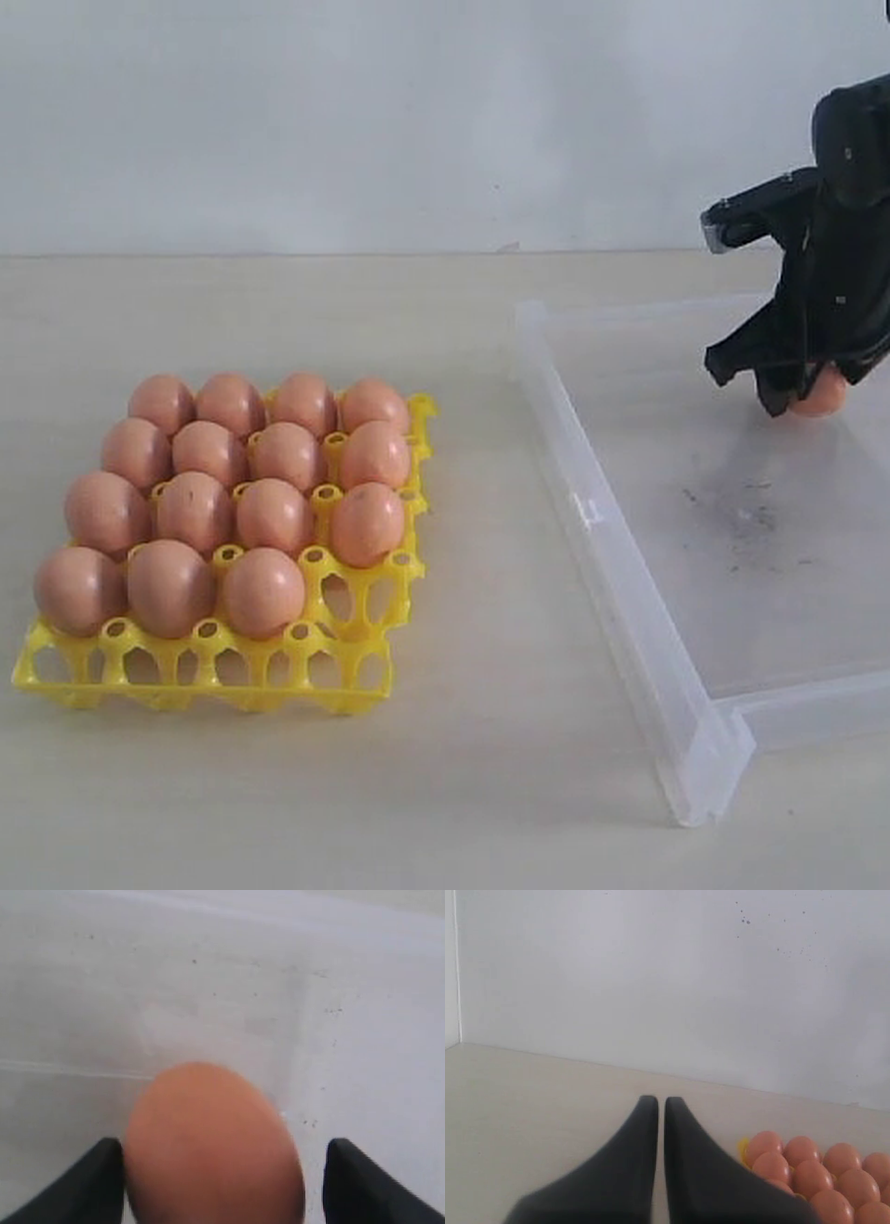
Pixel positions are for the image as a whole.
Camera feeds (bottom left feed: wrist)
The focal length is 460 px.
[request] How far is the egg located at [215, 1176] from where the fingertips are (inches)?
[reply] Roughly 1.0 inches.
